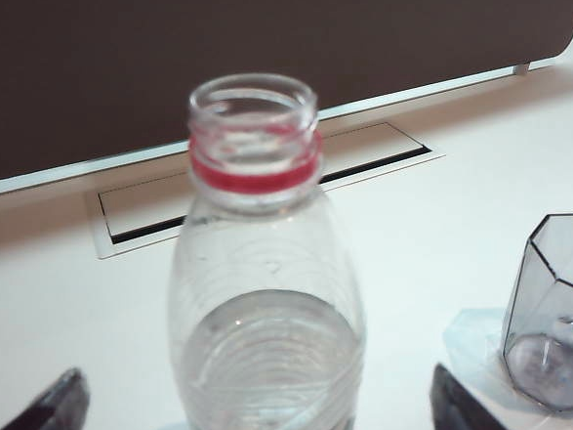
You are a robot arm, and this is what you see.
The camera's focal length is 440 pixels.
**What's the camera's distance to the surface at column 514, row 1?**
about 64.2 centimeters

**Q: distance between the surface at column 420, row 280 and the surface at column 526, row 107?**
about 42.7 centimeters

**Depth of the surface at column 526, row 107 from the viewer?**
about 64.7 centimeters

